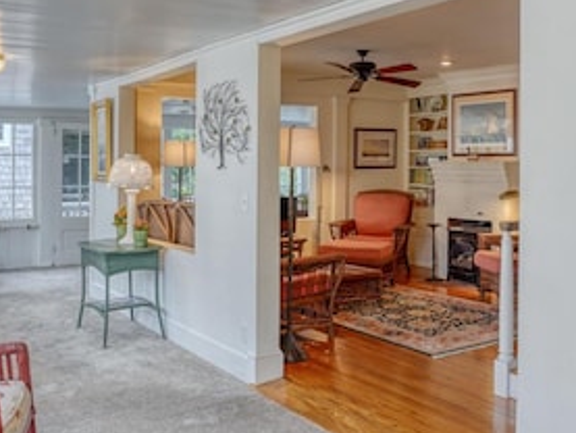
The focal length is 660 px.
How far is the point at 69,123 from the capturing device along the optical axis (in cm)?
959

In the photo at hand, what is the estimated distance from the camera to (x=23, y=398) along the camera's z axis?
2.73m

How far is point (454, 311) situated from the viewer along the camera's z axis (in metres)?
6.17

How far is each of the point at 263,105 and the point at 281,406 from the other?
1858mm

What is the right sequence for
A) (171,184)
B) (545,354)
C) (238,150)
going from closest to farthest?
(545,354), (238,150), (171,184)

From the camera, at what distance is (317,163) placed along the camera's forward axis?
15.6 feet

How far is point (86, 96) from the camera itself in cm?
824

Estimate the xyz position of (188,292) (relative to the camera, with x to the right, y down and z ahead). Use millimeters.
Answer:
(-771, 588, 5192)

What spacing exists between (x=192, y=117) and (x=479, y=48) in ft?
11.1

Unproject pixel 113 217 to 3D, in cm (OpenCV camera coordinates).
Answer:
(-165, 0, 633)

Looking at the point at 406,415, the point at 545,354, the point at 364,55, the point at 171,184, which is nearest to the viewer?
the point at 545,354

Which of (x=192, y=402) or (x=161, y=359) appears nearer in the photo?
(x=192, y=402)

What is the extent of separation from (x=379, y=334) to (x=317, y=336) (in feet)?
1.69

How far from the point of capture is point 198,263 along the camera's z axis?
198 inches

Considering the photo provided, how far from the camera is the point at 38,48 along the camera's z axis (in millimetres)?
4903

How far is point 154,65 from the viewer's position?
563 cm

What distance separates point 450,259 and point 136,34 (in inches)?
190

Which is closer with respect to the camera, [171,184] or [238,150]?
[238,150]

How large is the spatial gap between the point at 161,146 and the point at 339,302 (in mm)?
2500

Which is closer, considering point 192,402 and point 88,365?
point 192,402

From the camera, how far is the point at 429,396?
4.00 meters

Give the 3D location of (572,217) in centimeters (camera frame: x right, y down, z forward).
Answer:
(102, 0, 231)

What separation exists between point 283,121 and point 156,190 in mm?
1731
